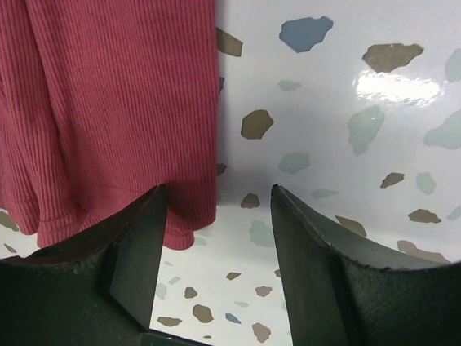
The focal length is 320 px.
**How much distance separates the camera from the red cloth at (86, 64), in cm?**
13.9 centimetres.

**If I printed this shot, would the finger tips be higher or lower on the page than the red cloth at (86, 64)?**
Lower.

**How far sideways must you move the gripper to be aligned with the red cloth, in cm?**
5.7 centimetres left.

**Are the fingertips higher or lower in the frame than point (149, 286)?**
Higher.

